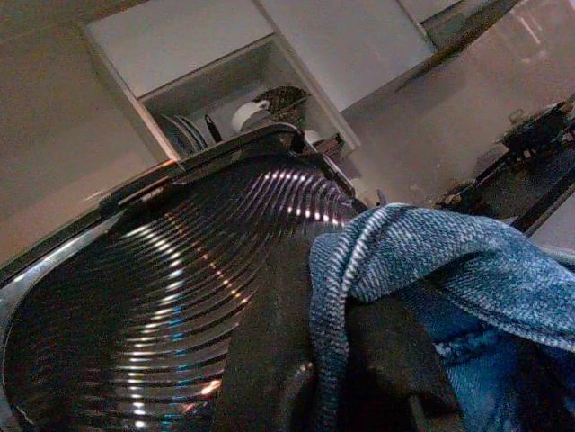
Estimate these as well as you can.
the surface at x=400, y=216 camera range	7.3 cm.
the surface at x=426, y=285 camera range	7.8 cm.
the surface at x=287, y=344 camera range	6.0 cm.
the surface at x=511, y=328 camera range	7.2 cm.
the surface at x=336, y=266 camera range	6.8 cm.
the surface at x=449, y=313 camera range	8.0 cm.
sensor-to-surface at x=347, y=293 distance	6.6 cm.
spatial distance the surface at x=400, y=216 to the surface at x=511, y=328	3.1 cm.
